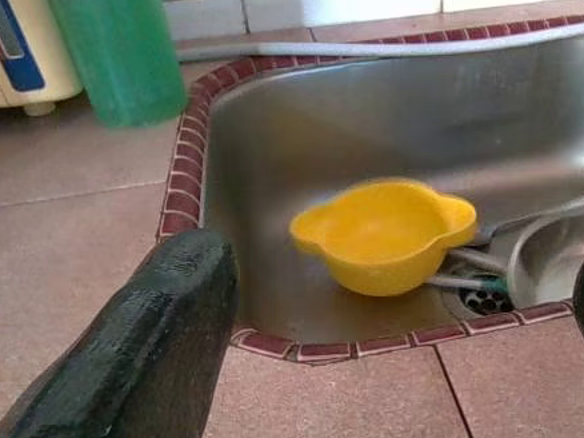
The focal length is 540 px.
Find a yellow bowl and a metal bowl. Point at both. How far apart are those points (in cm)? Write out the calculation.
Yellow bowl: at (384, 235), depth ~ 44.1 cm
Metal bowl: at (552, 249), depth ~ 45.9 cm
Difference in the image plane ~ 14.5 cm
Depth difference = 45.9 - 44.1 = 1.8 cm
Straight-line distance = sqrt(difference in the image plane**2 + depth difference**2) = sqrt(14.5**2 + 1.8**2) = 14.6 cm
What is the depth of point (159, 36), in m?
0.330
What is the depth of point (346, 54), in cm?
44.5
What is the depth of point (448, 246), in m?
0.408
